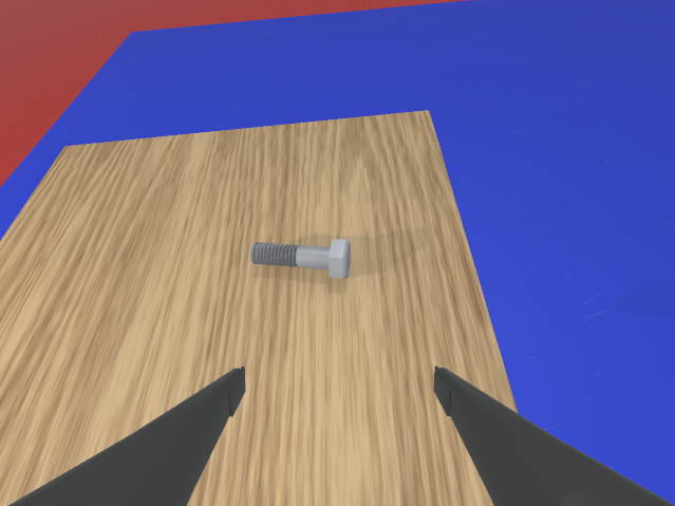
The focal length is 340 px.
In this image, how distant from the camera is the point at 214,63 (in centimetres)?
42.7

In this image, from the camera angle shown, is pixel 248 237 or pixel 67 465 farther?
pixel 248 237

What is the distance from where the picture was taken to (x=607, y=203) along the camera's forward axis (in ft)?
0.81

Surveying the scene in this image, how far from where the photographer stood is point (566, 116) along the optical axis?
0.30 metres

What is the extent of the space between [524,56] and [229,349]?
0.41m

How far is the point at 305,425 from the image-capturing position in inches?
7.18

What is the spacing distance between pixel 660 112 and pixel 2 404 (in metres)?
0.54

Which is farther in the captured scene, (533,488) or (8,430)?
(8,430)

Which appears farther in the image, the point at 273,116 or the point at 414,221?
the point at 273,116

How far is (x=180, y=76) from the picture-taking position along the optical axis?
1.368 ft

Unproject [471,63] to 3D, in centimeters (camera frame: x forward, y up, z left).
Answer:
(36.8, 20.6, -14.6)

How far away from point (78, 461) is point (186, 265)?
127 mm

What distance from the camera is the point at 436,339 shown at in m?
0.20

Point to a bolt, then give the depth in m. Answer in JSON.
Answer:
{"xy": [305, 256], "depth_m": 0.222}

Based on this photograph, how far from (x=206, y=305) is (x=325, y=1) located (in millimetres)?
2452

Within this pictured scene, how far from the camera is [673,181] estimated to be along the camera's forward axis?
9.90 inches

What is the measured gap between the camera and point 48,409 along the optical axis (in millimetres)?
201

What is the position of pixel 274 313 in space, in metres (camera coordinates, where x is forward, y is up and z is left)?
(0.222, -0.040, 0.042)
